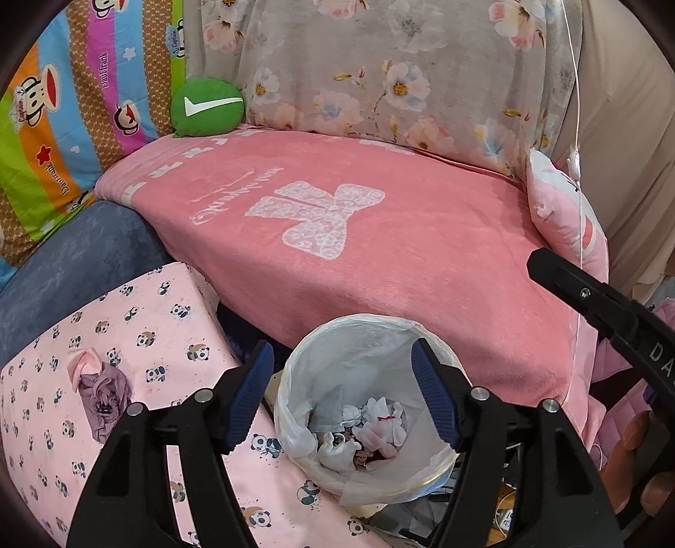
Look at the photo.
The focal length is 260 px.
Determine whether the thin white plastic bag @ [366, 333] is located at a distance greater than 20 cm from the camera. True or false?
True.

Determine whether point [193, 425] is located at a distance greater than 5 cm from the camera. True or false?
True.

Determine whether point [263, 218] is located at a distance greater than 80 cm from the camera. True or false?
False.

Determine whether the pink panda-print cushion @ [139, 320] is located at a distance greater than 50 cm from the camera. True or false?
False.

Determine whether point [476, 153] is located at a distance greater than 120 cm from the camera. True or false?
False.

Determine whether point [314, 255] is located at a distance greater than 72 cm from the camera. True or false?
False.

